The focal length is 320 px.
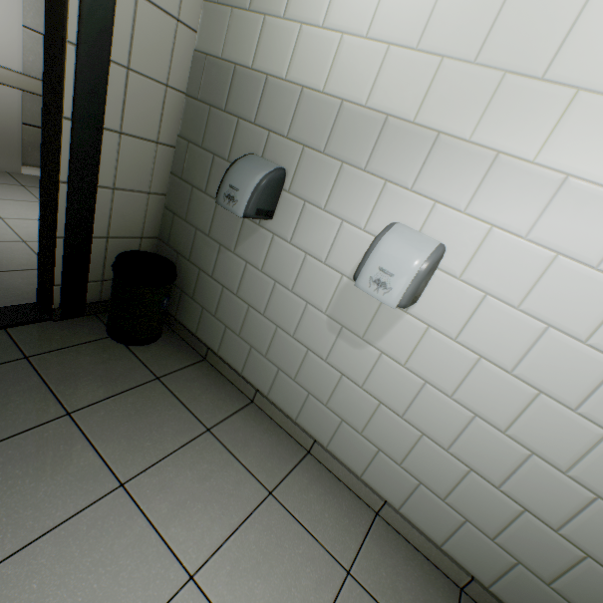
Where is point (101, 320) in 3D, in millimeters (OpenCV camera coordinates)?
(-1455, 139, 2354)

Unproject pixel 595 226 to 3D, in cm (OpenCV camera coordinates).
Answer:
(104, -26, 111)

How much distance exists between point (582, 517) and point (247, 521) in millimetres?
1432

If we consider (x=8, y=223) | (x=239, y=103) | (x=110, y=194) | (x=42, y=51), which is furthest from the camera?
(x=42, y=51)

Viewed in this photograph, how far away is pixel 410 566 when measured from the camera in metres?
1.60

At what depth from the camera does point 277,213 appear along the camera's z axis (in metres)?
1.84

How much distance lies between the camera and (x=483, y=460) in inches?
56.9

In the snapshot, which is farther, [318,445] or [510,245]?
[318,445]

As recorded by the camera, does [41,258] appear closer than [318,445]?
No

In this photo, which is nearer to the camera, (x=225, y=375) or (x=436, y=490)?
(x=436, y=490)

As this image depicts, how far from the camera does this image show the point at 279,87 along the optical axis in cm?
170

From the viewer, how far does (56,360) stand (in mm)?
1920

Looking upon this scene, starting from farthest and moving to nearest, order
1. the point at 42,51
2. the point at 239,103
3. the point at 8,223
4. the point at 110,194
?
1. the point at 42,51
2. the point at 8,223
3. the point at 110,194
4. the point at 239,103

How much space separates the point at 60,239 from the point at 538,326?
8.36 ft

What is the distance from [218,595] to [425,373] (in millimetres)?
1251

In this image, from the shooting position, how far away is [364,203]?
1.55 metres

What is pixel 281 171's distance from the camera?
1.73 m

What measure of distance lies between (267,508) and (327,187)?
166 cm

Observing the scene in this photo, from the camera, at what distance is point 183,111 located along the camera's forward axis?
211cm

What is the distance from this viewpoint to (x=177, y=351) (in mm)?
2360

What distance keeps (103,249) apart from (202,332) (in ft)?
2.84

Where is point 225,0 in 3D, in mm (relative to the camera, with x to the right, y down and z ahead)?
(-419, -1677, 1795)

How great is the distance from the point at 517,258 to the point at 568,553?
50.0 inches
